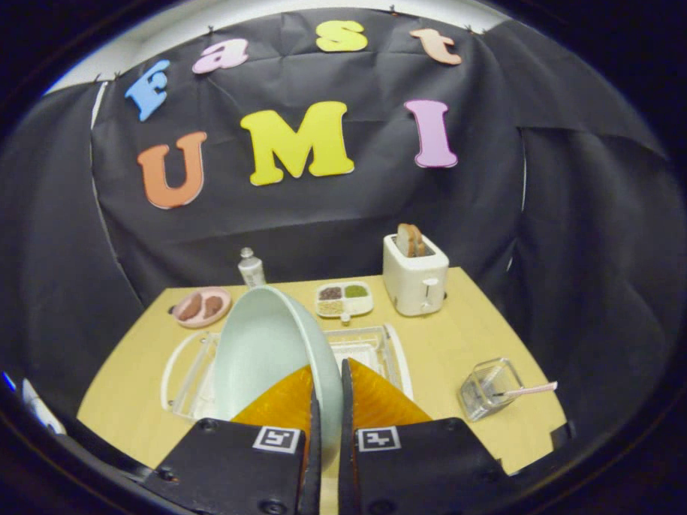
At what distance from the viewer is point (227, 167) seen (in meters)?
0.70

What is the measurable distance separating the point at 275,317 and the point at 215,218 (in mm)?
709

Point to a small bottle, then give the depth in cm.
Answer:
[251,268], 58.3 cm

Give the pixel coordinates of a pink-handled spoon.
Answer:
(531,390)

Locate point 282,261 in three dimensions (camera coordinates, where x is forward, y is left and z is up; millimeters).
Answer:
(863, 221, -16)

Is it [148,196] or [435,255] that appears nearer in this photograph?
[435,255]

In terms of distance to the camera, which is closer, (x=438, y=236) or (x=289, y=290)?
(x=289, y=290)

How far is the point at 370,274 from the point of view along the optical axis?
0.91 m

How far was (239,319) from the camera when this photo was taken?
233 millimetres

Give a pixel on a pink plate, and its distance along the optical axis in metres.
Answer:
(201, 306), 0.669 metres

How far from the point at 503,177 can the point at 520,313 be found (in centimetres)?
64.9

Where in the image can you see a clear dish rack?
[374, 348]

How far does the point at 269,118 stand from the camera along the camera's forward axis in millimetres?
644

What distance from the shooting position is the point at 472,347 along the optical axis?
457mm

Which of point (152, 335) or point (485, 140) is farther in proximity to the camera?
point (485, 140)

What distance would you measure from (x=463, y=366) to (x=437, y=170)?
2.336 ft

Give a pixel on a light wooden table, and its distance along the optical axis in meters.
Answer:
(449, 344), 0.482 meters

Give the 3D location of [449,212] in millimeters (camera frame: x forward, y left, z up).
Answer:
(836, -398, 195)

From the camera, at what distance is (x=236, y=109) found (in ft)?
1.99

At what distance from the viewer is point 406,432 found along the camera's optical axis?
0.06m

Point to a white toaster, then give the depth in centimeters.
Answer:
(415,281), 54.3 centimeters

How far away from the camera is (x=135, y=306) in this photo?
794mm

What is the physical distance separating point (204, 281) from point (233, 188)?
0.44 meters
